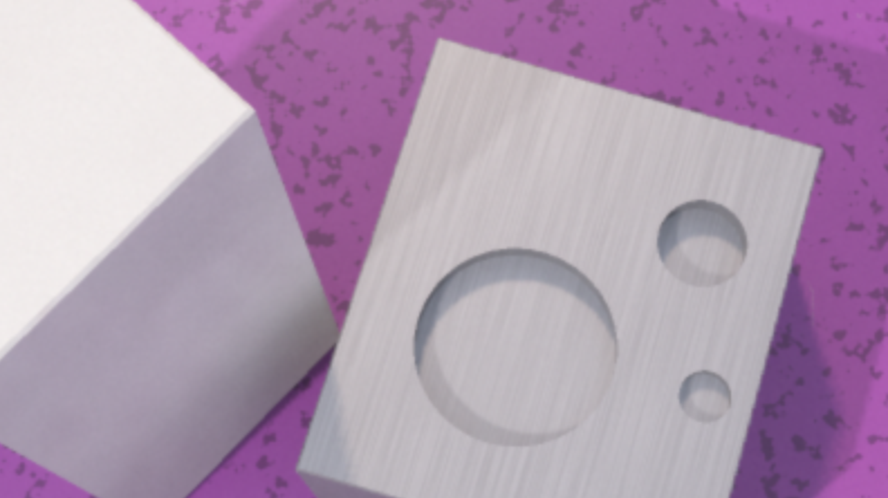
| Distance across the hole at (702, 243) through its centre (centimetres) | 2 |
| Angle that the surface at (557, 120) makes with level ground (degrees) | 0 |
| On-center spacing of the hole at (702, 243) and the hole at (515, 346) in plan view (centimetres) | 5 |
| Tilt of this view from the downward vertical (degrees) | 16 |
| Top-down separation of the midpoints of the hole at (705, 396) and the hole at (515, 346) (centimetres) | 4 |
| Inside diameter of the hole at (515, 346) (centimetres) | 4 |
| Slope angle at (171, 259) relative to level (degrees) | 90 |
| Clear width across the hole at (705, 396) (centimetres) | 1 |
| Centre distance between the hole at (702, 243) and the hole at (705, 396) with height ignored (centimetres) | 3 |
